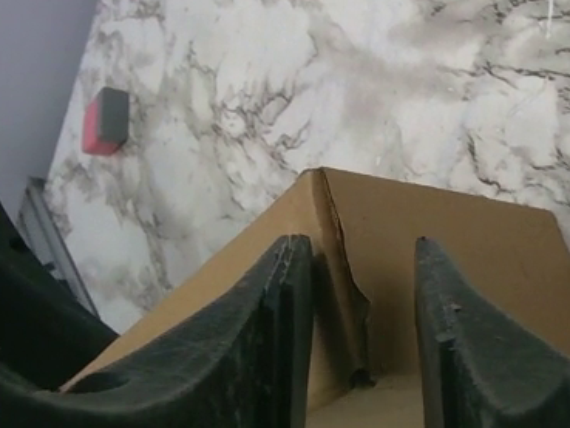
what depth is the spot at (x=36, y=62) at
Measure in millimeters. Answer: Roughly 718 millimeters.
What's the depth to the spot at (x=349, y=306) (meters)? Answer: 0.141 meters or so.
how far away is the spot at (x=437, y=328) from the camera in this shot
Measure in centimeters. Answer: Approximately 9.2 centimeters.
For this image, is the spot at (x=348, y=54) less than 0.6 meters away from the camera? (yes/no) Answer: Yes.
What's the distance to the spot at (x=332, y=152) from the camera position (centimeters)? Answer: I'd estimate 31.1 centimeters.
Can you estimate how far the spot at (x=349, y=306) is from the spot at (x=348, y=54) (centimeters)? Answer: The distance is about 19.3 centimeters.
